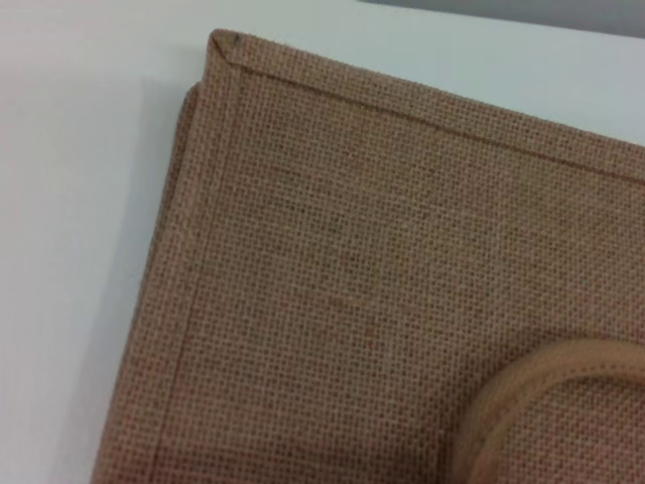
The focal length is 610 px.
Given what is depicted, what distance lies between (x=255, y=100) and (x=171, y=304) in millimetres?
97

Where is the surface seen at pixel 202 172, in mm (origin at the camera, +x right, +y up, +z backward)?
(-44, 28, -239)

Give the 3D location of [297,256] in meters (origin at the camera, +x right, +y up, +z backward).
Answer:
(-0.007, -0.005, -0.237)

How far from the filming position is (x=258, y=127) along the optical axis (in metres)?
0.256

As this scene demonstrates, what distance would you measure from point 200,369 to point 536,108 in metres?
0.213

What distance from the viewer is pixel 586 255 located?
0.880 ft

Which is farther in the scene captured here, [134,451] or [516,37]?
[516,37]

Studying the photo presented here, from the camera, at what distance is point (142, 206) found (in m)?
0.241

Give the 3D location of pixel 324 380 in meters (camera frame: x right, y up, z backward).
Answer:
(0.003, -0.049, -0.220)

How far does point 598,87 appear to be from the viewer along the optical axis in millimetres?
330

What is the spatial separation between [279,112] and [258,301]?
85mm

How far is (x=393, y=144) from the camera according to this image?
26.7 centimetres

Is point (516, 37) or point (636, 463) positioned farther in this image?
point (516, 37)

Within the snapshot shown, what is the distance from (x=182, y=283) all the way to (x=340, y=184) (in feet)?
0.253

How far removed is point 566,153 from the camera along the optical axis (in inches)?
11.28

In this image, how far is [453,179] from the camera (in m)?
0.267

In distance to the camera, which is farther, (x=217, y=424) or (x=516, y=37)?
(x=516, y=37)

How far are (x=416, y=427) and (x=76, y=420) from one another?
0.383ft

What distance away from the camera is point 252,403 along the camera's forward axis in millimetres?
211

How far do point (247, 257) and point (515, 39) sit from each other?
202 mm

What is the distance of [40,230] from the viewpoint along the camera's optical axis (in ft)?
0.745
